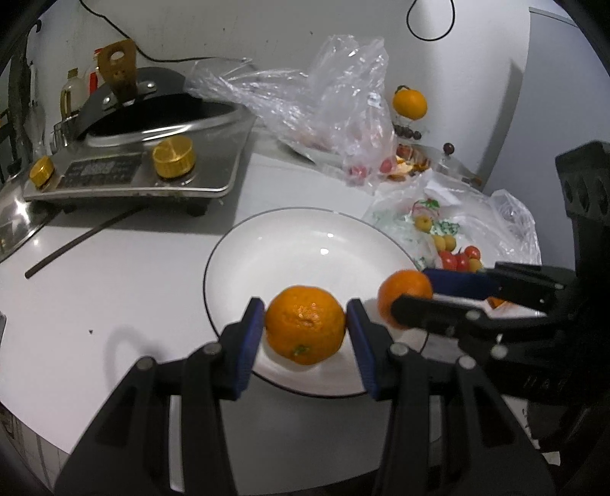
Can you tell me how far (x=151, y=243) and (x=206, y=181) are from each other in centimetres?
9.3

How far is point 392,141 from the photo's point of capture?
392 millimetres

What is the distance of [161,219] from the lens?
23.3 centimetres

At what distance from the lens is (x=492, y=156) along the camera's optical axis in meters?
0.712

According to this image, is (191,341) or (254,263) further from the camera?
(254,263)

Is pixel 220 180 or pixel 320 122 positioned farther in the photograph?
pixel 320 122

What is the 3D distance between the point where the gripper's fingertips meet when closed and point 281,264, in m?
0.080

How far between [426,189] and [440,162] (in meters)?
0.189

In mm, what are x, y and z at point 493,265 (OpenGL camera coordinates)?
(302, -31, -277)

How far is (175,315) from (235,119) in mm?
274

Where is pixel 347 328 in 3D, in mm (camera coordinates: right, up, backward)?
(23, -42, -112)

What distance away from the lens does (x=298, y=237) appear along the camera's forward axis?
22.6 centimetres

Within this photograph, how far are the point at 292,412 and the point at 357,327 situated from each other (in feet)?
0.258

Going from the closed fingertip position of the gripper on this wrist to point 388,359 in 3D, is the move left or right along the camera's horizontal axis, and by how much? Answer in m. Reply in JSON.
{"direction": "right", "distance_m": 0.031}

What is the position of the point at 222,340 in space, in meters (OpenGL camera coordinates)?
(-0.032, -0.037, -0.083)

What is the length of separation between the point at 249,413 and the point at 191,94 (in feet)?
1.437

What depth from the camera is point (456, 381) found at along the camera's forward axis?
5.6 cm

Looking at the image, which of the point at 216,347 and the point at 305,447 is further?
the point at 305,447

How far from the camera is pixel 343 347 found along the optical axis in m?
0.153

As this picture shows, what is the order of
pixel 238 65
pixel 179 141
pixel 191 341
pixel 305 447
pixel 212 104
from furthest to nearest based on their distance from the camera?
pixel 238 65, pixel 212 104, pixel 179 141, pixel 191 341, pixel 305 447

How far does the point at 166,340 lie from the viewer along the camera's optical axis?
0.138 m

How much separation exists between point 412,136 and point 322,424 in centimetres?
66.5

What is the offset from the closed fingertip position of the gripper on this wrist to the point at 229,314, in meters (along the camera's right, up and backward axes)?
(-0.048, -0.010, -0.014)

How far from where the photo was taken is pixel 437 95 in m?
0.567

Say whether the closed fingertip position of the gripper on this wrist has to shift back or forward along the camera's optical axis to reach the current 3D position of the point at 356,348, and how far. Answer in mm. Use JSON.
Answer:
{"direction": "back", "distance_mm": 37}

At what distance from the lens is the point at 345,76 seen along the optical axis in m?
0.276

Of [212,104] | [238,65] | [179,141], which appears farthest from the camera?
[238,65]
